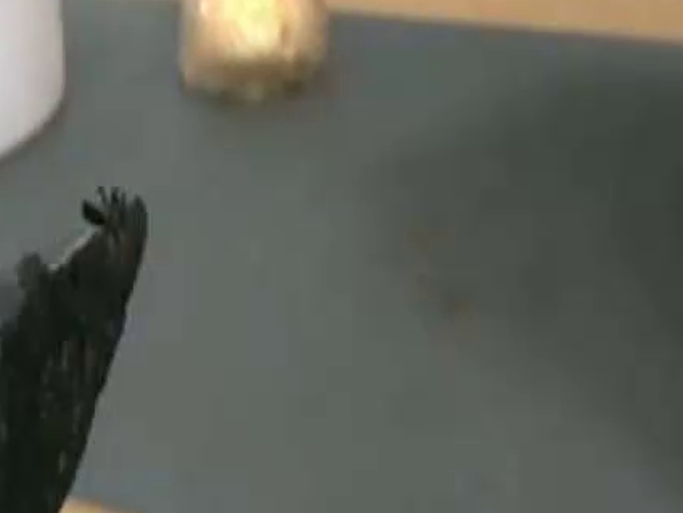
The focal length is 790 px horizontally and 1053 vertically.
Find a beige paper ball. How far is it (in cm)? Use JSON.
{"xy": [256, 13], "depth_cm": 46.7}
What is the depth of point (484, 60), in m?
0.53
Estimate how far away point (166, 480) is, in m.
0.28
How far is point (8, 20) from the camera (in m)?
0.41
